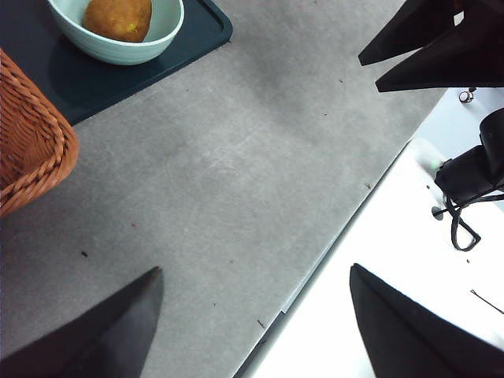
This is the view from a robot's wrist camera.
Operator: Estimate the distance between the camera and the brown-golden fruit near <119, 17>. A rough figure will do.
Robot: 0.33 m.
Operator: What's the planar correction from the current tool axis to the brown-golden fruit near <119, 17>? A rough figure will do.
Robot: Left: 0.13 m, then up: 0.10 m.
